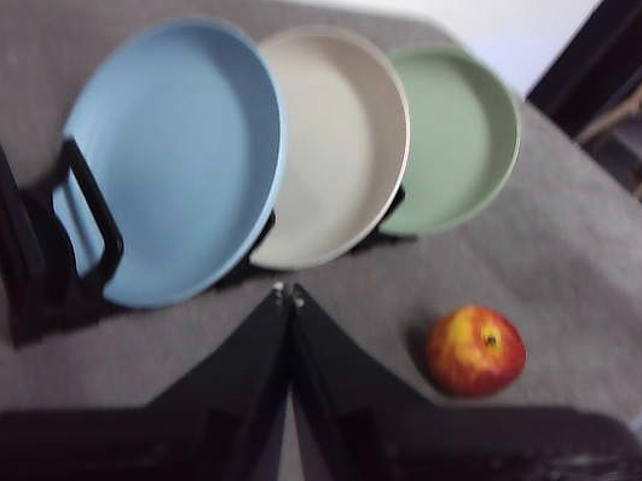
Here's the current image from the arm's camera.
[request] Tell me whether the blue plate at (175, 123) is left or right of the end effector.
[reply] left
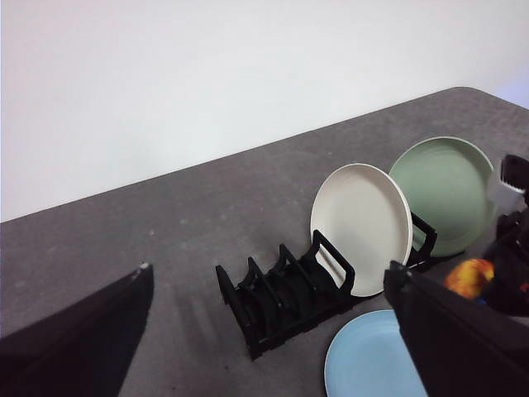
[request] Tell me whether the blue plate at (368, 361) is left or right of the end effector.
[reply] right
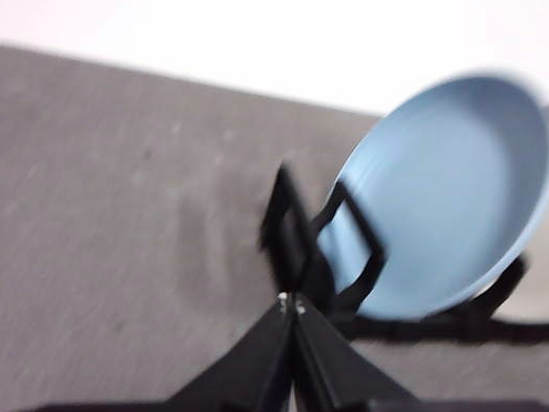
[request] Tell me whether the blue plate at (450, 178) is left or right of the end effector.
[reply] right
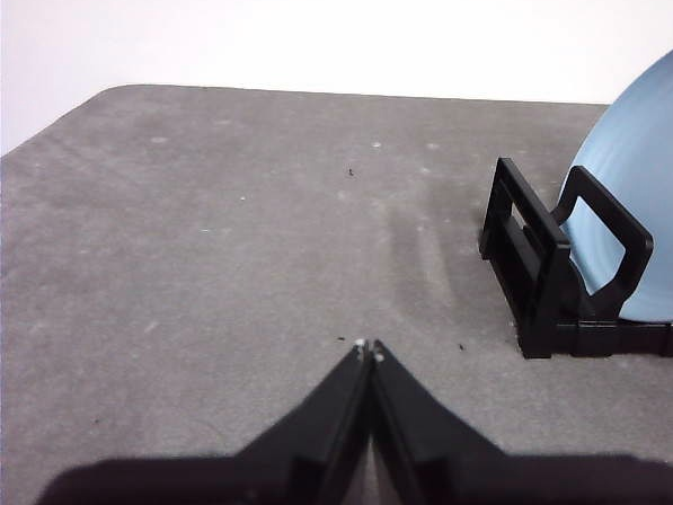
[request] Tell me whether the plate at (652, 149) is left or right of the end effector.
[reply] right
